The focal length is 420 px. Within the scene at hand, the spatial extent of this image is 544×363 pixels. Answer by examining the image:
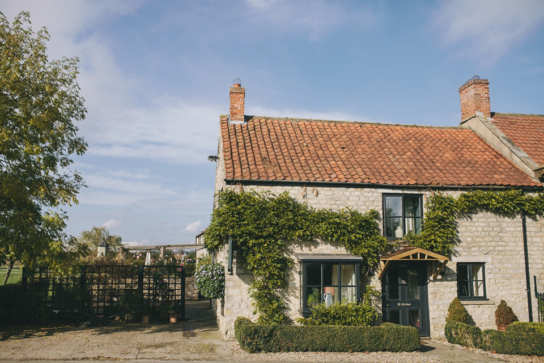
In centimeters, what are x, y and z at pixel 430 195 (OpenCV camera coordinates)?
(491, 43, 1286)

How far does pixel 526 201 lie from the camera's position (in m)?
13.0

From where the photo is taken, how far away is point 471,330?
11.2 meters

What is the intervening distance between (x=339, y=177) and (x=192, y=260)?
14.1 m

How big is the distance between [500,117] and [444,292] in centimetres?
873

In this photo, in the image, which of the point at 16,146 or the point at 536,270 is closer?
the point at 16,146

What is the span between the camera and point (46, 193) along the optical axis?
37.0 feet

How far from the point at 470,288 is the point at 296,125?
8066 millimetres

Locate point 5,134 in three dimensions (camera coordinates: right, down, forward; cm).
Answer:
(-633, -113, 990)

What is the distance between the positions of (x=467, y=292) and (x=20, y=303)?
46.0 feet

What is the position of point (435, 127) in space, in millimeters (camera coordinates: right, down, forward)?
(6692, -2215, 17031)

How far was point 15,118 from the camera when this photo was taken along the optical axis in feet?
35.2

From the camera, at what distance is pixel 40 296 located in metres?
13.6

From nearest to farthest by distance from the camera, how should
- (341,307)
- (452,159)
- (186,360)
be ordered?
(186,360), (341,307), (452,159)

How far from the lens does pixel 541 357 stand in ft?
34.2

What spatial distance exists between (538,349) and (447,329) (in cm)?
223

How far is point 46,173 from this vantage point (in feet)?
37.2

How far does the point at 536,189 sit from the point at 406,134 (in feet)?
15.6

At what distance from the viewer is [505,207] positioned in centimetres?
1282

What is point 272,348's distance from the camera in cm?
1031

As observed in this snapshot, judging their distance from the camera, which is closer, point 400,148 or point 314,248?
point 314,248

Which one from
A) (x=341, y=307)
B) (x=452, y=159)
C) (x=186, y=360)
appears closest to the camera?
(x=186, y=360)

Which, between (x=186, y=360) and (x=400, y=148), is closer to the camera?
(x=186, y=360)
